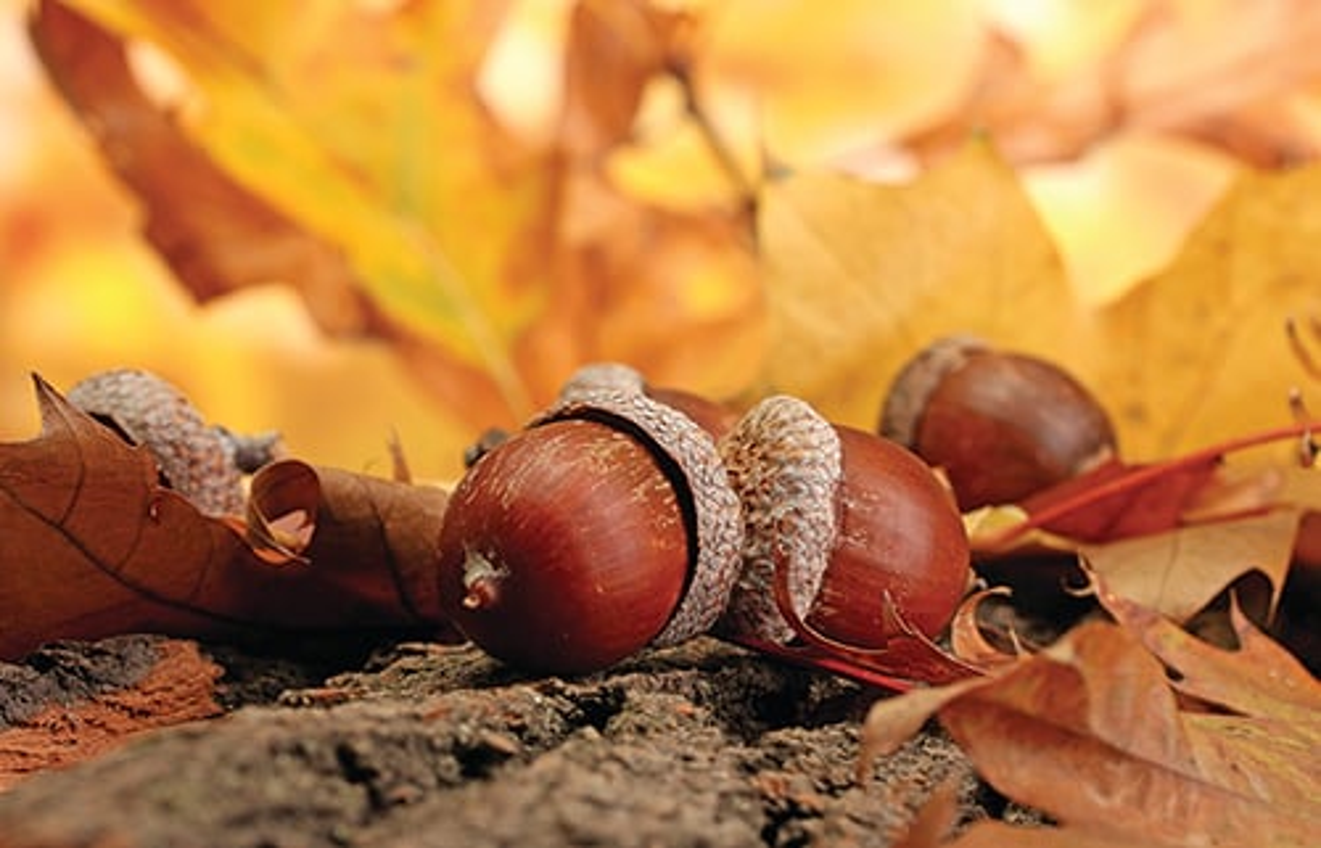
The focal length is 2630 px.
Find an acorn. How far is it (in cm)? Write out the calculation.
Location: (590, 534)
Edges: (447, 616), (719, 460)
Size in the image = √((719 - 447)² + (616 - 460)²) = 314 px
Physical size ≈ 2.4 cm
Distance from the camera = focal length × physical size / size in the image = 2630 × 2.4 / 314 = 20.1 cm
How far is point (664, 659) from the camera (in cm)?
21.3
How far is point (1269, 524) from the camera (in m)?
0.243
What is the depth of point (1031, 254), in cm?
28.0
